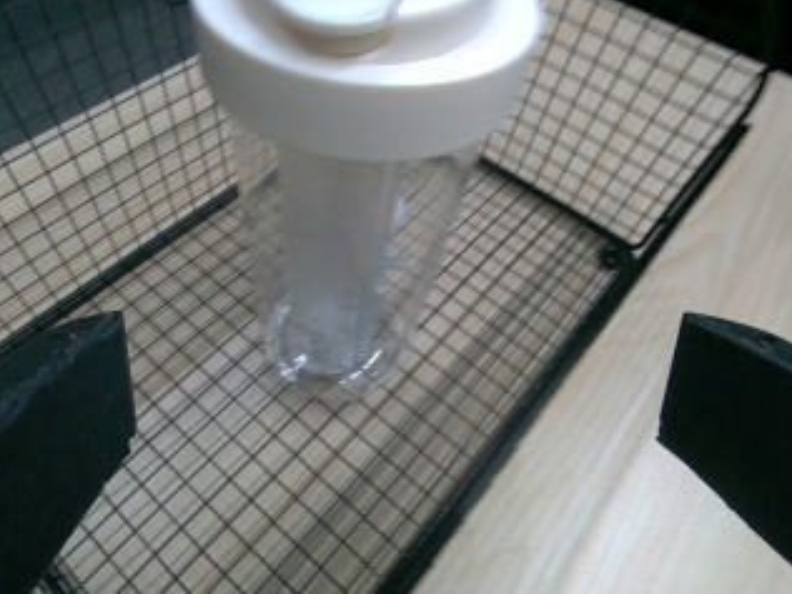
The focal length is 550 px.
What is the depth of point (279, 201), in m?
0.15
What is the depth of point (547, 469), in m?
0.25
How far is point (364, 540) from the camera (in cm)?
22.7
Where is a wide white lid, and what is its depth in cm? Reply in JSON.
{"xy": [369, 76], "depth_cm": 10.8}
